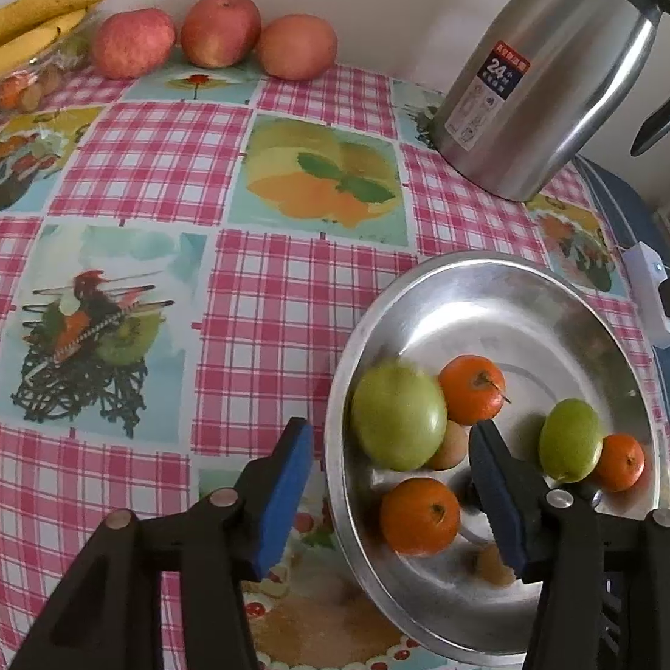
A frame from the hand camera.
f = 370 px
Which way, right or left in the image, would the big green fruit at (397,415) be shoved if the steel jug were pushed straight into it?
A) left B) right
A) left
To centre the steel jug in the frame, would a left or right pan of the camera help?
A) left B) right
B) right
If this photo were turned upside down, which would then appear higher in it: the steel jug or the big green fruit at (397,415)?
A) the big green fruit B) the steel jug
A) the big green fruit
